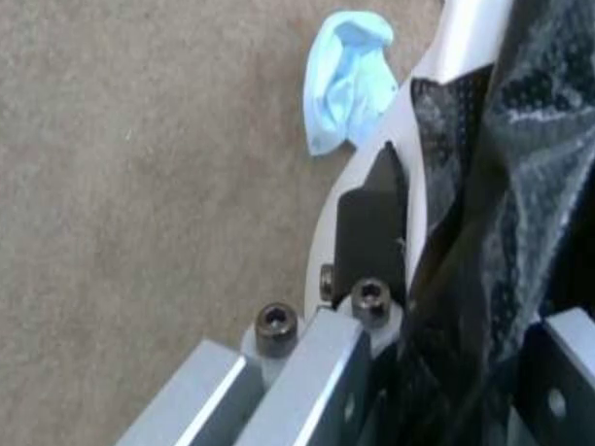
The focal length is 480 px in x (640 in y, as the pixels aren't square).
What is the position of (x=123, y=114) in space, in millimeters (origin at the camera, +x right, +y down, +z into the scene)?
(-123, -59, 358)

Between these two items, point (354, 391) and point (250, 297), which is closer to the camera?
point (354, 391)

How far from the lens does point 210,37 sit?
0.393 meters

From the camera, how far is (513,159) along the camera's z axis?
78 millimetres

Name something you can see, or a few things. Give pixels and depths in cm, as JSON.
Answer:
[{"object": "blue mask", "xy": [345, 81], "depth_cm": 38.3}, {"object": "bag", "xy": [521, 154], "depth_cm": 7.8}]

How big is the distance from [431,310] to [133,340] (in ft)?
0.927

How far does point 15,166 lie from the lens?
32.9cm

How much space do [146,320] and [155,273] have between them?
0.024 m

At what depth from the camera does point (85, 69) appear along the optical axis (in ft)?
1.162

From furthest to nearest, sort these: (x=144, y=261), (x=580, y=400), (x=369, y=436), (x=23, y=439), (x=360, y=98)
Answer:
(x=360, y=98)
(x=144, y=261)
(x=23, y=439)
(x=369, y=436)
(x=580, y=400)

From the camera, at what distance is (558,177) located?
0.253 ft

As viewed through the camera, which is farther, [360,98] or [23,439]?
[360,98]

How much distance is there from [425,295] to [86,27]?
0.341 metres

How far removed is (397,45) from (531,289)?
415mm

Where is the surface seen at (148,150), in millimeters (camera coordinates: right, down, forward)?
(-106, -40, 360)

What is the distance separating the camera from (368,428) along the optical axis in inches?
3.81

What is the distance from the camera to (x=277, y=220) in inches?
15.14

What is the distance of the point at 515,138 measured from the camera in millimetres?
79
